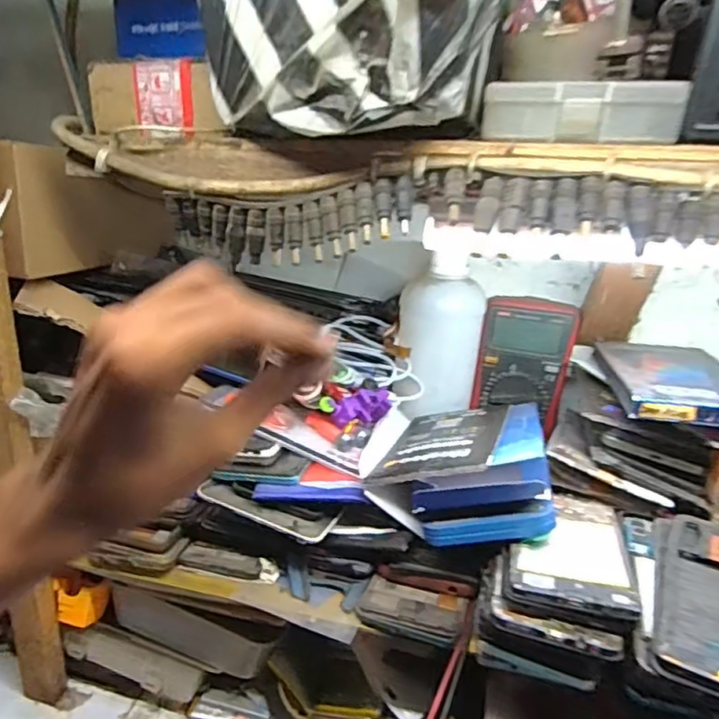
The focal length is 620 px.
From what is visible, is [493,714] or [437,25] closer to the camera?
[437,25]

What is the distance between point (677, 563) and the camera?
41.7 cm

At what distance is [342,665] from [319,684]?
26 mm

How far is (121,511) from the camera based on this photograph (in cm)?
23.4

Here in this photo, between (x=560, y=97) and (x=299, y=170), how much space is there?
0.16 metres

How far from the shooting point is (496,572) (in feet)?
1.32

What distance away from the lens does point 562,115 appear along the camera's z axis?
0.38 metres

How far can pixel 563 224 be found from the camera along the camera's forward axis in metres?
0.36

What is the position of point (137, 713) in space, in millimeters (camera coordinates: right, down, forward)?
(-199, 318, 510)

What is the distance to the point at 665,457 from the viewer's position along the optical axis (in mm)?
487

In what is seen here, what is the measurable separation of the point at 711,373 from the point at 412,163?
0.31 m

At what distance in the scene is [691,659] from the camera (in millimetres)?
337

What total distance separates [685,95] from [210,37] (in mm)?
280

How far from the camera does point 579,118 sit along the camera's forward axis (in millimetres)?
382

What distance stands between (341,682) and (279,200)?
1.312 feet

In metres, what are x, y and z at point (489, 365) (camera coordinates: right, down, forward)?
(0.127, 0.012, 0.637)

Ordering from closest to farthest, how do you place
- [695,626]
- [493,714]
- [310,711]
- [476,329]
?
1. [695,626]
2. [493,714]
3. [310,711]
4. [476,329]

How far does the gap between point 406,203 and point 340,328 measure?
9.67 inches

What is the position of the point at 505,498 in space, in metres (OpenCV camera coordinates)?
(0.095, 0.096, 0.413)

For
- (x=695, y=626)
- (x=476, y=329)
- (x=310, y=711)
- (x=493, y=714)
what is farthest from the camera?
(x=476, y=329)

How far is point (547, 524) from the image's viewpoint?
41.4 cm

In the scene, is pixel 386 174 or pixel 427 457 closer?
pixel 386 174
